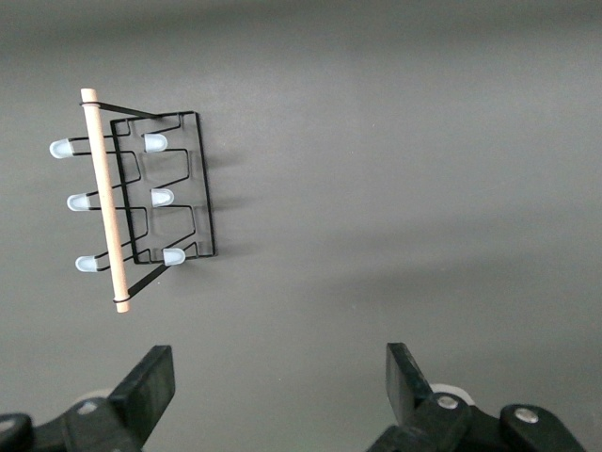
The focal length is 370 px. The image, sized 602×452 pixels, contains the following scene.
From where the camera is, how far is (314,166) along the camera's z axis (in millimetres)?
565

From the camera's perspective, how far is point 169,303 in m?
0.612

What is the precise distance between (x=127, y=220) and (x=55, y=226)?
0.399ft

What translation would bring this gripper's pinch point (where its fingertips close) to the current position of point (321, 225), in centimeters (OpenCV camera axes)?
(3.8, -6.9, 41.9)

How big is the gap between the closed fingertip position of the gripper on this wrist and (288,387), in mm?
522

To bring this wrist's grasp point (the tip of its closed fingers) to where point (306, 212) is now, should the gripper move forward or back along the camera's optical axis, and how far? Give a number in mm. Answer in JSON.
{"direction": "forward", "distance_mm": 415}

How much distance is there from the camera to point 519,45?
529 millimetres

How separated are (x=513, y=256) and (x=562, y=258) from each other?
79 mm

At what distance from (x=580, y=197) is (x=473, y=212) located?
169 millimetres

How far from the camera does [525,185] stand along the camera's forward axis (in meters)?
0.568

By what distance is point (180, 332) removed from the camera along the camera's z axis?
2.040 feet

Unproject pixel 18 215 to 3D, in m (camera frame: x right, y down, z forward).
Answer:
(-0.463, -0.024, 0.585)

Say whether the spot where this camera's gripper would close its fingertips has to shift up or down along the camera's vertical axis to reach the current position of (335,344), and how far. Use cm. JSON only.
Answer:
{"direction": "down", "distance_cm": 13.3}

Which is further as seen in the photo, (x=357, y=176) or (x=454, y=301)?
(x=454, y=301)

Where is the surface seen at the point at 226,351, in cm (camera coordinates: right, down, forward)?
(-13.4, 21.0, 62.8)

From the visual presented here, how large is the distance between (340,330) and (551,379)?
0.383 metres

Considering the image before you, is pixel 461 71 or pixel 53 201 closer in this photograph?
pixel 461 71

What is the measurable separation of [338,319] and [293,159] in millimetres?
274

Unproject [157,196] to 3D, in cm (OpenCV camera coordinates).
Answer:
(-17.2, -4.0, 42.8)

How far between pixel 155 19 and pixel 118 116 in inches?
5.96

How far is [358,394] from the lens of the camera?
2.101 ft

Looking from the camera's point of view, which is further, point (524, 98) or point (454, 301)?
point (454, 301)

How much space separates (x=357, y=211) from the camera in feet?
1.896

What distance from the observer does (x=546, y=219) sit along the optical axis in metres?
0.577

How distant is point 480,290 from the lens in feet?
1.973
